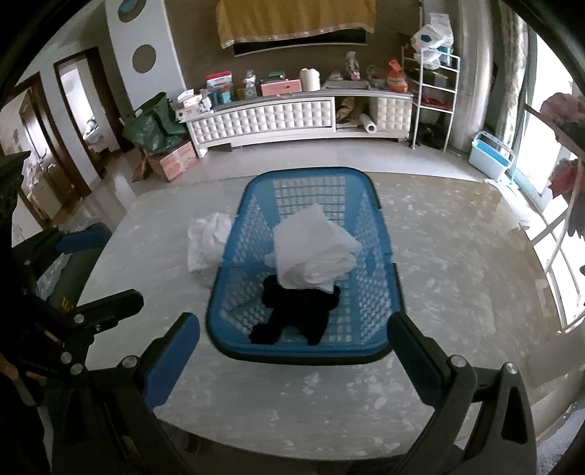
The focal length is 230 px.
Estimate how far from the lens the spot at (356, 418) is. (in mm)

It's roughly 206 millimetres from the lens.

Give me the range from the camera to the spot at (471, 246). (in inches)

It's 13.1 inches away.

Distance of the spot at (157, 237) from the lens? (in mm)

454 millimetres or so.

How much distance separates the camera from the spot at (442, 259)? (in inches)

It's roughly 12.9 inches from the lens.

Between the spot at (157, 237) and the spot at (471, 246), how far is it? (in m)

Around 0.677 metres, point to point.

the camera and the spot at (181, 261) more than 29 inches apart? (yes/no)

No

